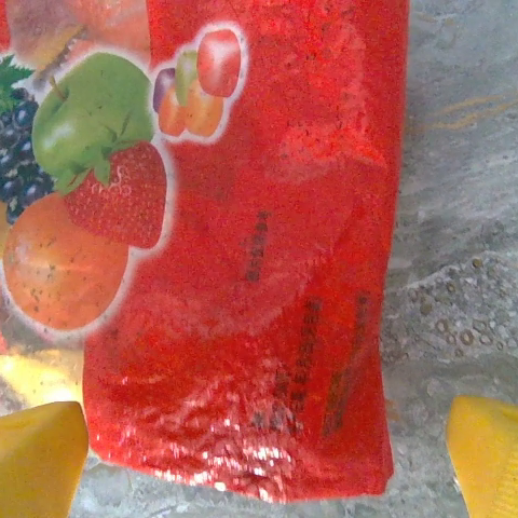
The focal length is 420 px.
wrist view, how much up or down to line the jaws with the red packet? Measure in centimetres.
4.6 up
Tell me the sideways distance I'd have to cover to line up with the red packet. Measure in centimetres.
2.5 to the left
How far away along the pointing direction is the red packet from the gripper fingertips? Measure in centimetres. Just the number.
2.7
